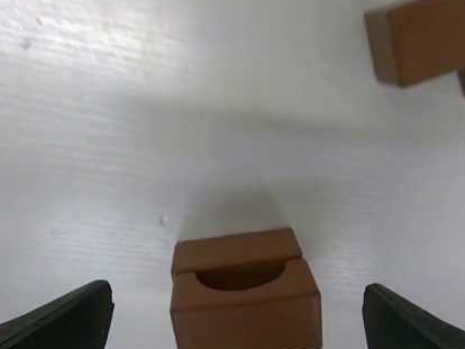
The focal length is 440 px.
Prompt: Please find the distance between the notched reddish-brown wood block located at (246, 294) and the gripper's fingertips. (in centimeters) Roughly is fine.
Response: about 3 cm

